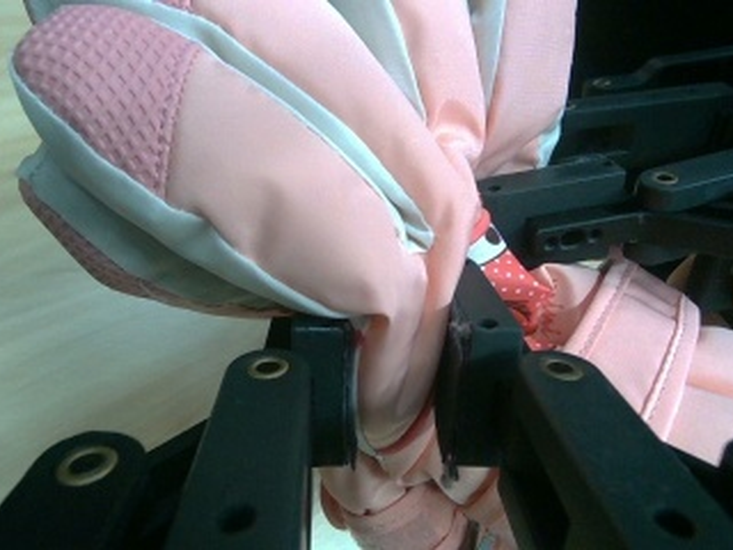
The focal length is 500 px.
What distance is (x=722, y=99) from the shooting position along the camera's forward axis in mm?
136

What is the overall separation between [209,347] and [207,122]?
0.202m

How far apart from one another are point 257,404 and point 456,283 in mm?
44

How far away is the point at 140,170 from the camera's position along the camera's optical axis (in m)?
0.064

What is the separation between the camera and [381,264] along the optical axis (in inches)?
3.09

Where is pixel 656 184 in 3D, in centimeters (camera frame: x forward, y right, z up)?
(9.5, 5.4, 1.7)

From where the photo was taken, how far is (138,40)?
6.3 centimetres

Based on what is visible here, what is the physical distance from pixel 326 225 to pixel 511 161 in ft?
0.222

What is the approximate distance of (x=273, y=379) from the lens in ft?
0.228

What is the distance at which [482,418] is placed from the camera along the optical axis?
82 mm

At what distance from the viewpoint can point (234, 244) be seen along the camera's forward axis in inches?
2.78

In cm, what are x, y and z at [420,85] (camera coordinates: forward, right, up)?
(8.7, 0.9, 3.3)

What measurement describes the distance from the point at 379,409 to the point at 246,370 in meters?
0.029

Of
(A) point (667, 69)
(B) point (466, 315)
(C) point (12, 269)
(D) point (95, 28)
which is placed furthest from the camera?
(C) point (12, 269)

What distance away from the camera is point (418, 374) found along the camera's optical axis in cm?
9.0

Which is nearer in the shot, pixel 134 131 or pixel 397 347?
pixel 134 131

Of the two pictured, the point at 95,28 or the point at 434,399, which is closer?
the point at 95,28
